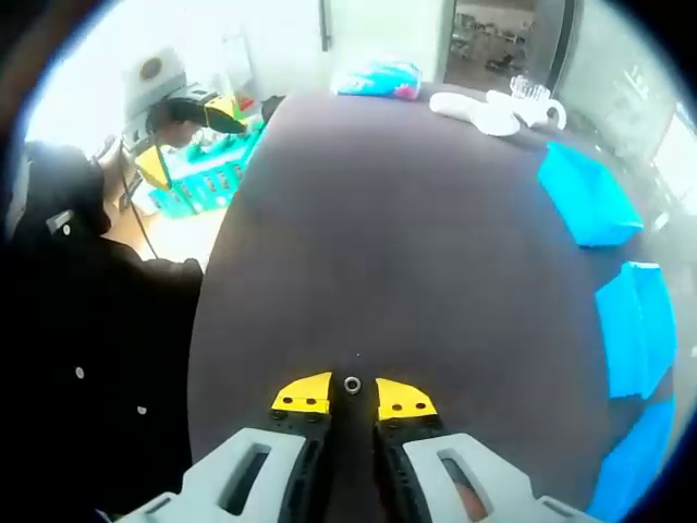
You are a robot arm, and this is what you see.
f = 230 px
The teal crate at pixel (x=200, y=180) is more remote from the camera than the dark table at pixel (x=415, y=239) by 81.8 centimetres.
The range from the camera to the point at (x=553, y=323) is 12.9 centimetres.
The point at (x=505, y=323) lies at roughly 13.3 centimetres from the camera.
The camera sees the small silver nut at pixel (x=352, y=384) at a depth of 12.1 centimetres.
A straight line from the teal crate at pixel (x=200, y=180) to the dark table at pixel (x=415, y=239) would be 131.7 centimetres long.
In this photo, of the point at (x=279, y=243) and the point at (x=323, y=90), the one closer to the camera is the point at (x=279, y=243).
The distance from the camera to the point at (x=256, y=319) is 13.9 centimetres.
